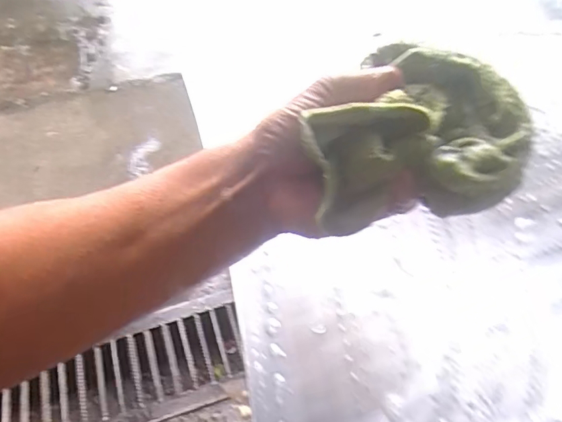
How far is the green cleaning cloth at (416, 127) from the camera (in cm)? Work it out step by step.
Edge pixels: (301, 130), (534, 130)
Physical size ≈ 12.7 cm
Size in pixels = 534 - 301 = 233 px
Focal length ≈ 490 px
Depth = focal length · physical size / size in pixels = 490 · 12.7 / 233 = 26.7 cm
